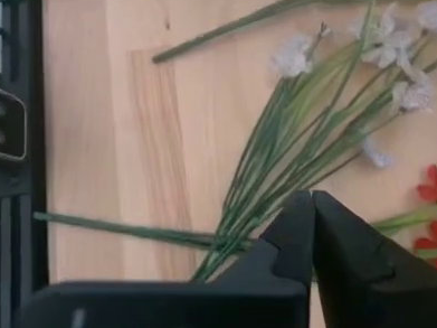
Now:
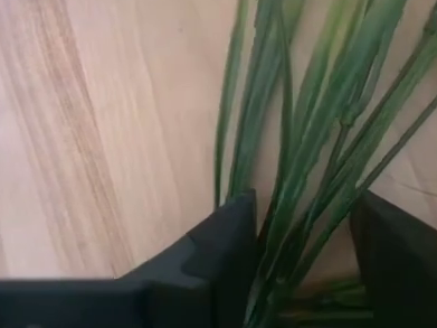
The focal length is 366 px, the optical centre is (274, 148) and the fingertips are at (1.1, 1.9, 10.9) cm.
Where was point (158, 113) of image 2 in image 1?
[215, 145]
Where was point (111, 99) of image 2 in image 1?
[192, 132]
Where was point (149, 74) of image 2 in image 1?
[214, 124]
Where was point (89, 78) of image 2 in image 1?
[182, 119]
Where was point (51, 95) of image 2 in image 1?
[159, 122]
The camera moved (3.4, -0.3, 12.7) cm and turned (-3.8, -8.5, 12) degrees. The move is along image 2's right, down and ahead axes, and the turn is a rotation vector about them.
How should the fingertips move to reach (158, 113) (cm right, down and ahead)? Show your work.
Same point in image 1: (215, 145)
Lens distortion: small
Without the rotation = (215, 145) rotated by (3.8, 8.5, -12) degrees = (268, 128)
Disparity in x = 268 - 158 = 110 px
Pixels from centre = 268 - 274 = -6 px
Depth = (focal length · move right - pixels from centre · move ahead) / disparity = (366 · 3.4 - (-6) · 12.7) / 110 = (1244.4 - (-76.2)) / 110 = 1320.6 / 110 = 12.0 cm
Right of the camera = (x - centre x) · depth / focal length = (158 - 274) · 12.0 / 366 = -3.8 cm
Down from the camera = (y - centre y) · depth / focal length = (113 - 148) · 12.0 / 366 = -1.1 cm
Offset = (right, down, depth) - fingertips = (-3.8, -1.1, 12.0) - (1.1, 1.9, 10.9) = (-4.9, -3.0, 1.1) cm
Between the fingers? no
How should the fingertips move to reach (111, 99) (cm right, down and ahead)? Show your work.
Same point in image 1: (192, 132)
Lens distortion: small
Without the rotation = (192, 132) rotated by (3.8, 8.5, -12) degrees = (243, 120)
Disparity in x = 243 - 111 = 132 px
Pixels from centre = 243 - 274 = -31 px
Depth = (focal length · move right - pixels from centre · move ahead) / disparity = (366 · 3.4 - (-31) · 12.7) / 132 = (1244.4 - (-393.7)) / 132 = 1638.1 / 132 = 12.4 cm
Right of the camera = (x - centre x) · depth / focal length = (111 - 274) · 12.4 / 366 = -5.5 cm
Down from the camera = (y - centre y) · depth / focal length = (99 - 148) · 12.4 / 366 = -1.7 cm
Offset = (right, down, depth) - fingertips = (-5.5, -1.7, 12.4) - (1.1, 1.9, 10.9) = (-6.6, -3.6, 1.5) cm
Between the fingers? no
